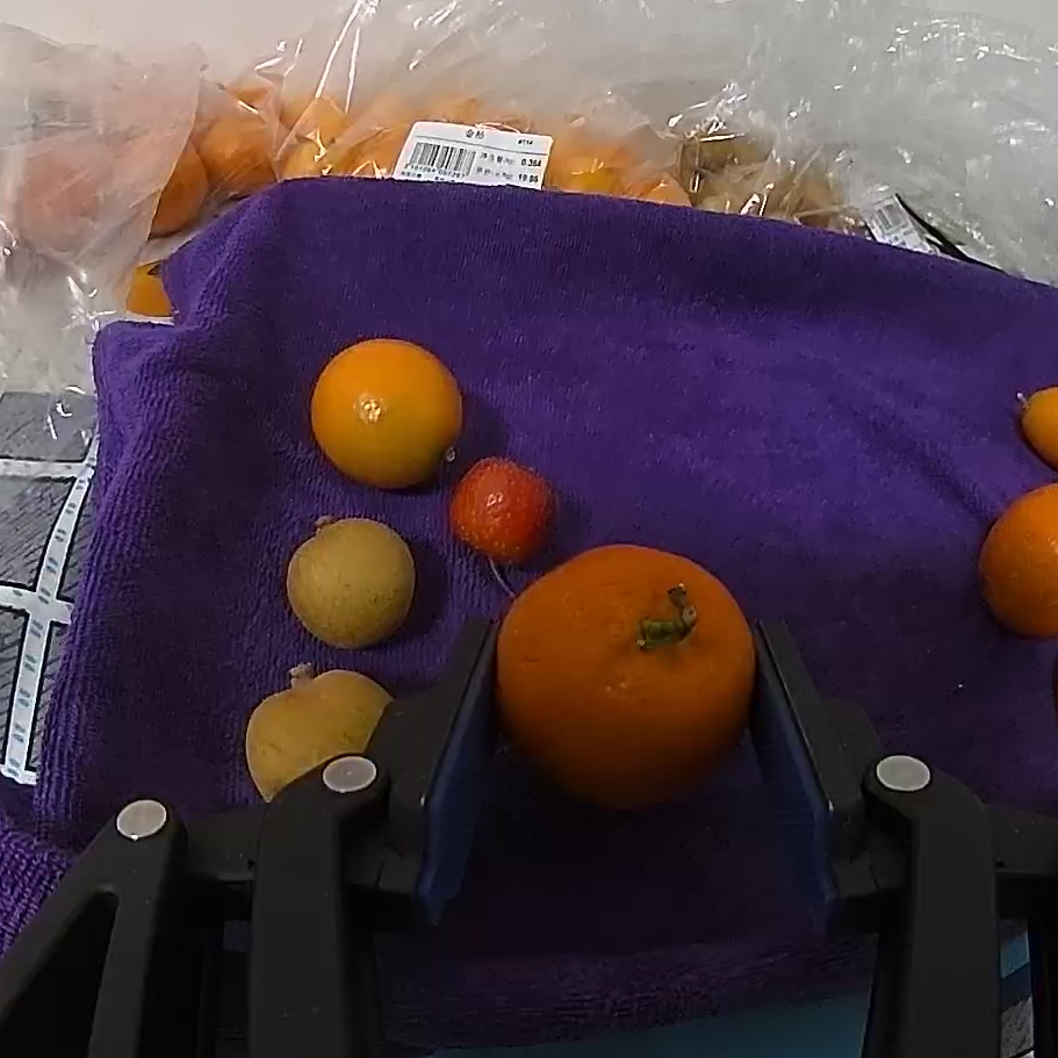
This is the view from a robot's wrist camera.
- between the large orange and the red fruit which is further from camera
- the red fruit
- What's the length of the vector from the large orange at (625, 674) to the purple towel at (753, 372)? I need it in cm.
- approximately 14.6 cm
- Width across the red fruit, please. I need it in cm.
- approximately 2.2 cm
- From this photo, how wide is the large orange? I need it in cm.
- approximately 4.0 cm
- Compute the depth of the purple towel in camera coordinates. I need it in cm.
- approximately 22.2 cm
